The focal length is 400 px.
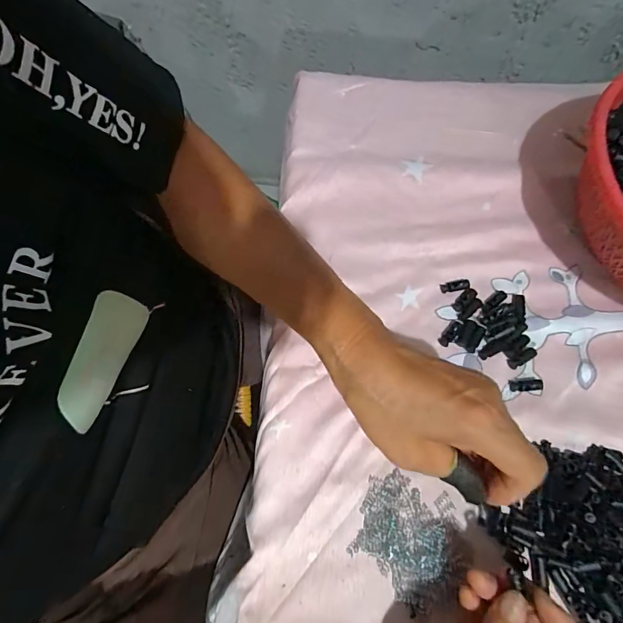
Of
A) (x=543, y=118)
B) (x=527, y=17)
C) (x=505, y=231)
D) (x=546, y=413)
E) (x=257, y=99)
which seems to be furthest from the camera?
(x=257, y=99)

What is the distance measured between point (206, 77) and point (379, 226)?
0.59m

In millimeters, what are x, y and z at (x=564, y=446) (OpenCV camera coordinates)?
(200, 106, 312)

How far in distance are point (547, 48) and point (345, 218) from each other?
1.828ft

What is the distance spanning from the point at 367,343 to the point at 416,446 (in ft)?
0.22

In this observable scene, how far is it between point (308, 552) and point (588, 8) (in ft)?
2.65

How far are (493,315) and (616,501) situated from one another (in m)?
0.16

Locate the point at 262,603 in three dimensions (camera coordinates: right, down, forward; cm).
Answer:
(-3.3, 19.7, 26.7)

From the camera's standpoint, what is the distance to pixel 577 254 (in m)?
0.38

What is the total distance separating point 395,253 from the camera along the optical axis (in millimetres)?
368

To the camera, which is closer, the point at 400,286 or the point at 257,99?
the point at 400,286

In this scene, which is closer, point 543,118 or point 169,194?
point 169,194

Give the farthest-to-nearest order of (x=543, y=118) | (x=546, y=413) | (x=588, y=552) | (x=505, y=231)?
(x=543, y=118) → (x=505, y=231) → (x=546, y=413) → (x=588, y=552)

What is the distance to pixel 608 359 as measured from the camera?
33.7 cm

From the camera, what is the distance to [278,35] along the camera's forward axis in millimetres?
677

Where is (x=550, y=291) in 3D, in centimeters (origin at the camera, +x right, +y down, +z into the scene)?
(21.9, -1.9, 36.2)

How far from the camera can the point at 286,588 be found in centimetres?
27.1

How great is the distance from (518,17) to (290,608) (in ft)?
2.68

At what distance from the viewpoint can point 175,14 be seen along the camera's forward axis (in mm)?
665

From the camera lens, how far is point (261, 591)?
0.885 ft

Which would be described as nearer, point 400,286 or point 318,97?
point 400,286

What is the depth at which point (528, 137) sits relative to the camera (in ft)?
1.38

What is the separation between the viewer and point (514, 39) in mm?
643
